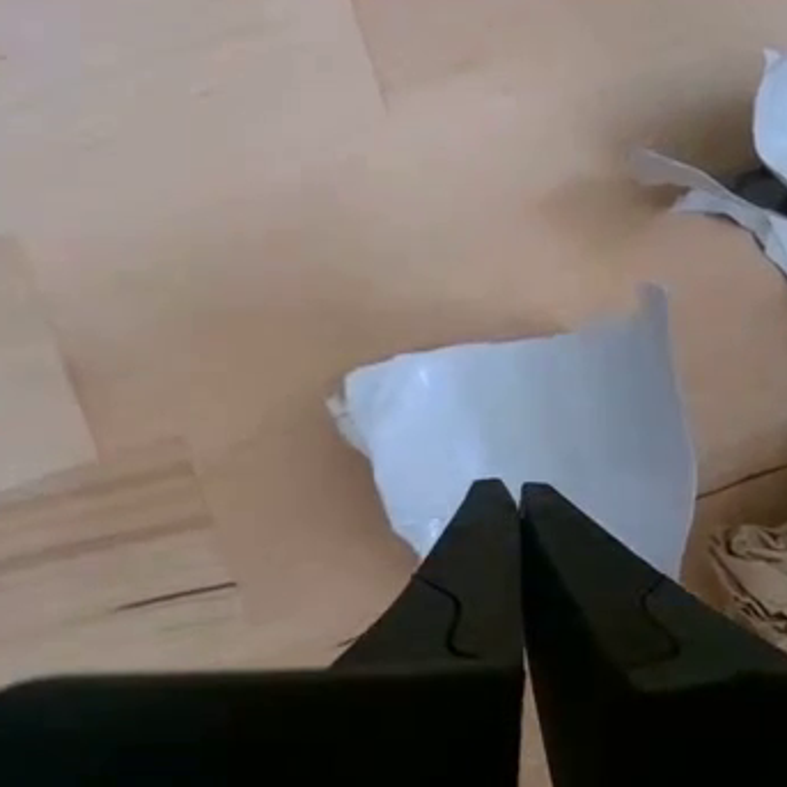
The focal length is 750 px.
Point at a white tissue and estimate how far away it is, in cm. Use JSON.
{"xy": [540, 439], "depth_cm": 16.0}
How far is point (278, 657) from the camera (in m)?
0.16
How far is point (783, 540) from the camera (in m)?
0.15
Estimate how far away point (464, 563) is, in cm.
7.6
